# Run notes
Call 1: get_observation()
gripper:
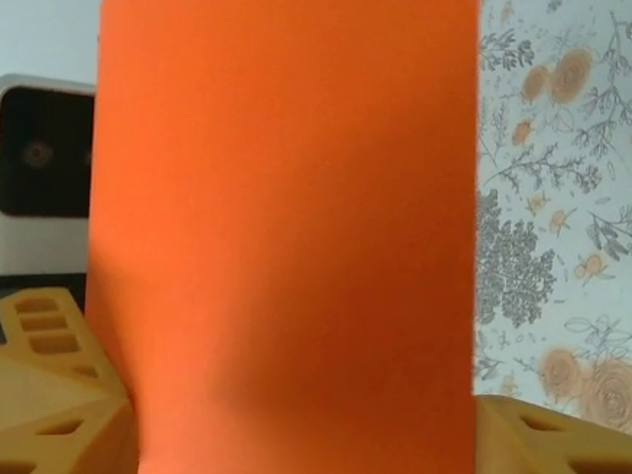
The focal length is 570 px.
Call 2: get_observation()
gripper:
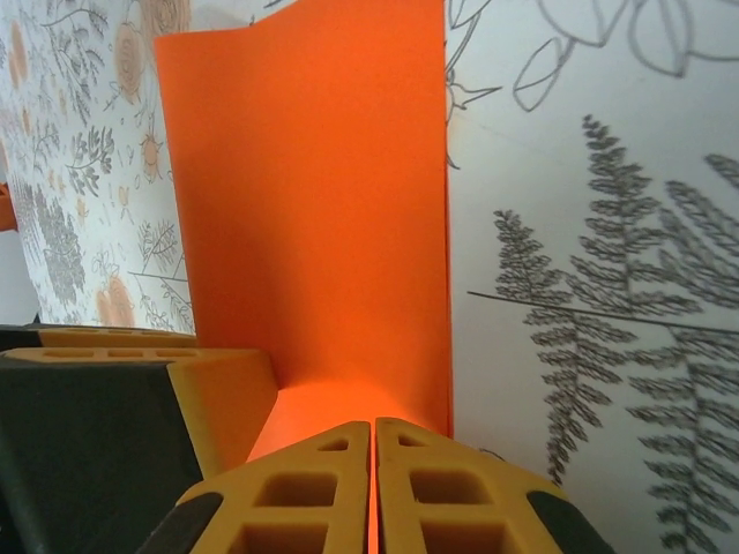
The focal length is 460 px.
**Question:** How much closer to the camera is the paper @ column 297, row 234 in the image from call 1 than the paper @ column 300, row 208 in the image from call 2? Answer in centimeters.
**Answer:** 2.8

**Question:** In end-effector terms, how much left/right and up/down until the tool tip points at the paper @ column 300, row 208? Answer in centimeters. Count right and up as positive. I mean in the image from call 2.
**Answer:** (-1.8, 3.6)

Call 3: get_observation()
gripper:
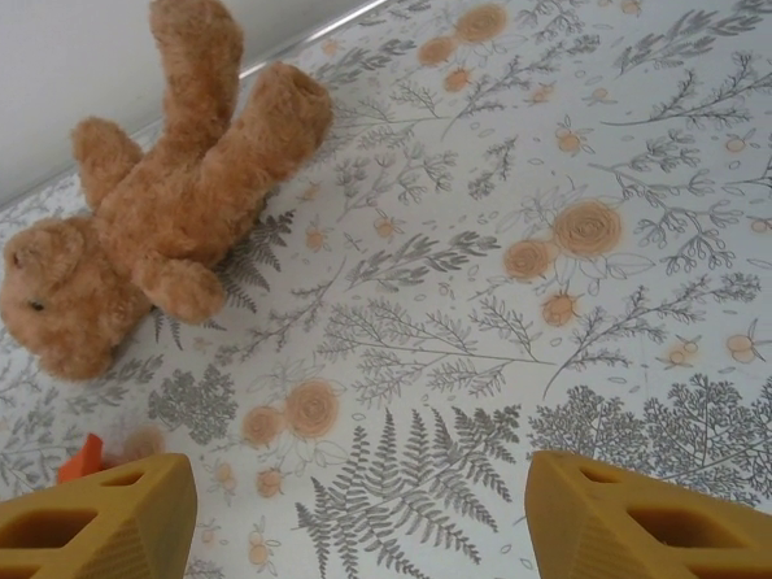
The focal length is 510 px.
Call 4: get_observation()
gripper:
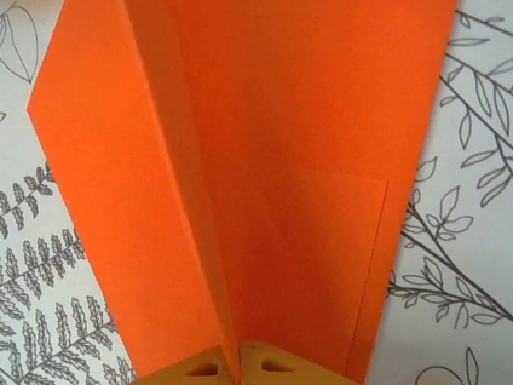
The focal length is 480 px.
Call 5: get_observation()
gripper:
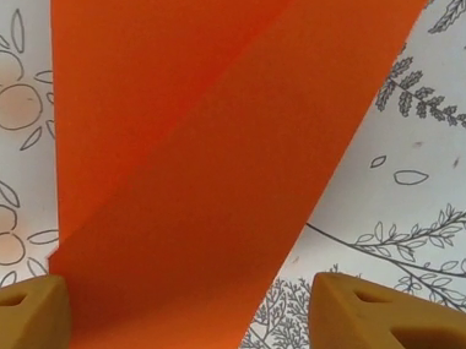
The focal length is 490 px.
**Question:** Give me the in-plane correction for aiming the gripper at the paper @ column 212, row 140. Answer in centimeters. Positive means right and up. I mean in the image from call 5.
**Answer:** (0.4, 2.7)

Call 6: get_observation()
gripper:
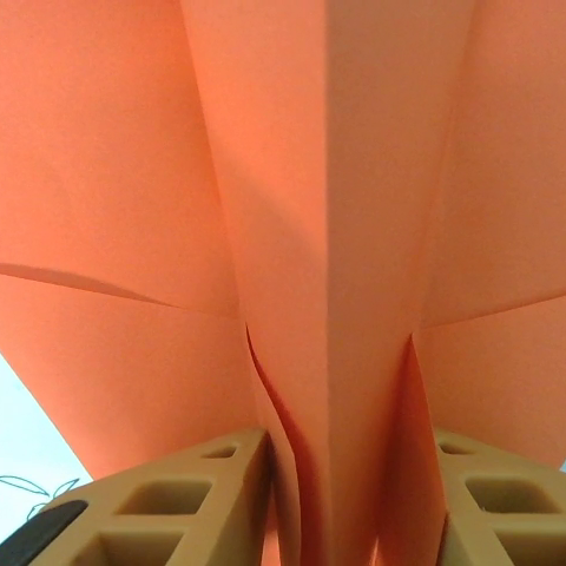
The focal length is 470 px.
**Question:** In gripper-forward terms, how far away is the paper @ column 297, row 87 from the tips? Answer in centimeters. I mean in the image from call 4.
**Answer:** 3.0

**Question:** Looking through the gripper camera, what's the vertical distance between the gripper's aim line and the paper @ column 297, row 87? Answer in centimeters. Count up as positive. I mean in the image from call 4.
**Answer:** 4.8

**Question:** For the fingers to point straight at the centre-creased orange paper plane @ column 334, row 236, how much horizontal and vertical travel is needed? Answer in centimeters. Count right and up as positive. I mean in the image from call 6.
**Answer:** (-0.1, 4.9)

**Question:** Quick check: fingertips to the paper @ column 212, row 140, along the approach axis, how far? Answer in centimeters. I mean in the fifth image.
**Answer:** 1.6

